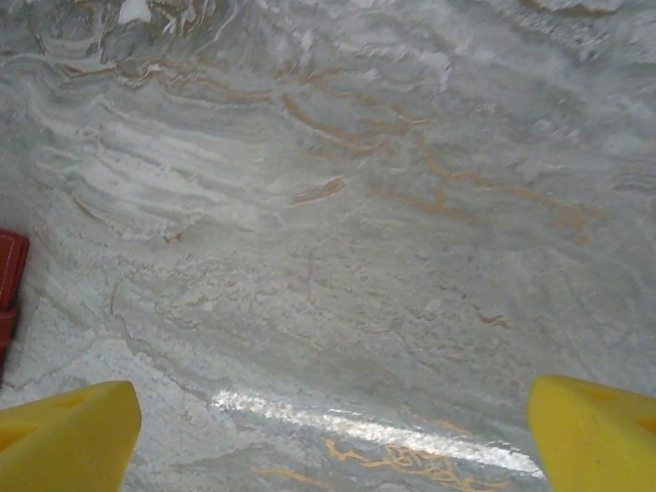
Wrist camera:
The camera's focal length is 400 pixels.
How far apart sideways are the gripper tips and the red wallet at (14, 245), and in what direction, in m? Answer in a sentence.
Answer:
The lateral move that lines the hand up with the red wallet at (14, 245) is 0.178 m left.
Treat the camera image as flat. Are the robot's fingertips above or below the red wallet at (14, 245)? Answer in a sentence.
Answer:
The robot's fingertips appear below the red wallet at (14, 245) in the camera image.
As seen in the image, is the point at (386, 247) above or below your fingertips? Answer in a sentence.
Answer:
In the image, the point at (386, 247) is above the fingertips.
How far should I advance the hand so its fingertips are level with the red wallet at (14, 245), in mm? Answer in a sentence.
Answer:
Measured along the approach axis, the fingertips are short of the red wallet at (14, 245) by 134 mm.
